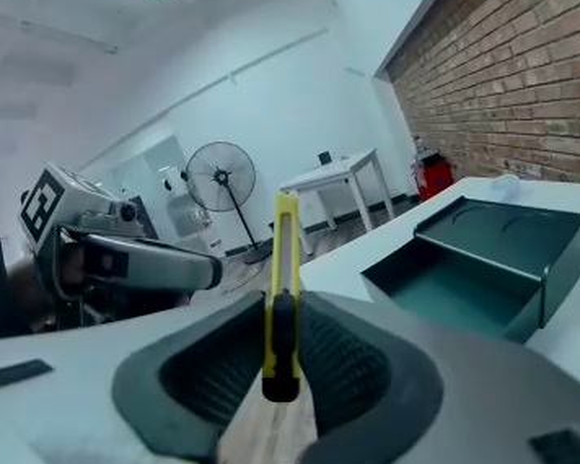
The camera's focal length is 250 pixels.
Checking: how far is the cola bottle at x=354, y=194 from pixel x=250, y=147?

Not in frame.

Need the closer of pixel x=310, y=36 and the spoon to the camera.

Not in this picture.

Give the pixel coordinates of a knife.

x=282, y=288

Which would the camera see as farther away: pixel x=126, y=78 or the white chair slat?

White chair slat not found.

